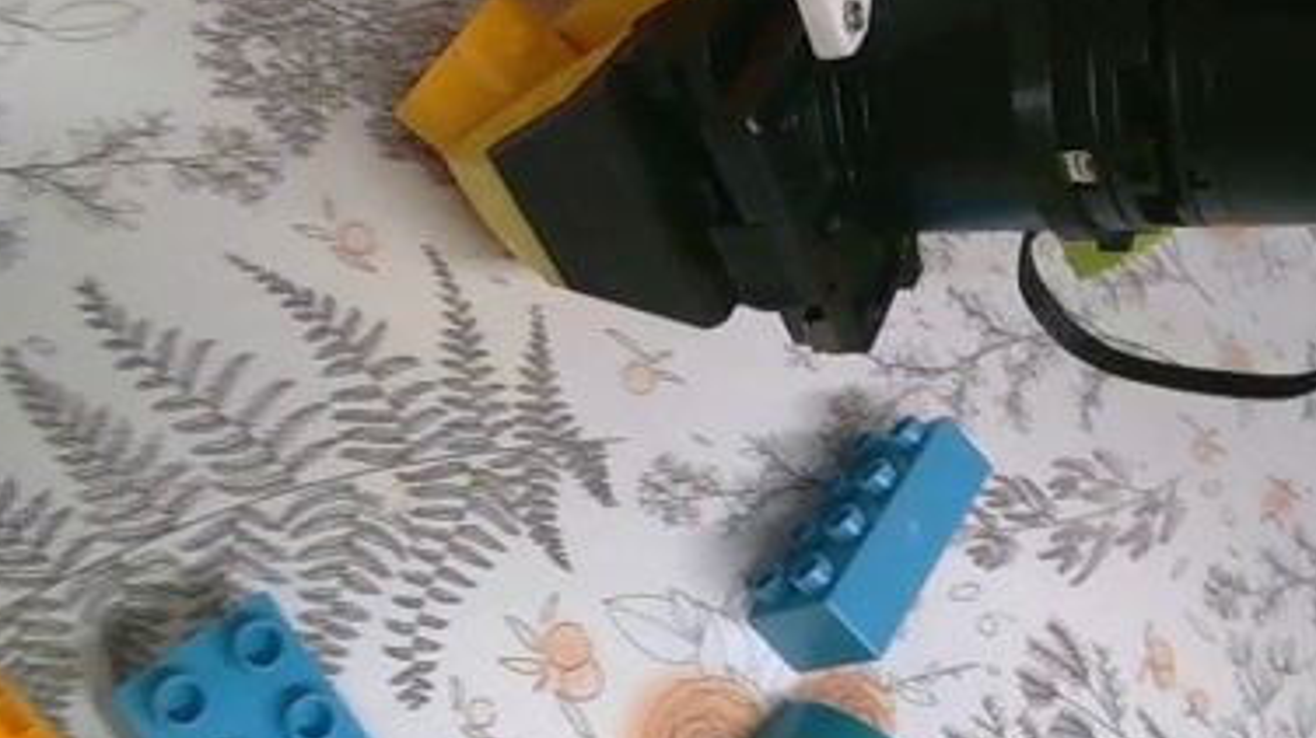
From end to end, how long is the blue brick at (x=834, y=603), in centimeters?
about 7.0 centimeters
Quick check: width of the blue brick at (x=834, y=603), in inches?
about 1.1 inches
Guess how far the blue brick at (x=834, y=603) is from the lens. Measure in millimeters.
about 302 millimeters
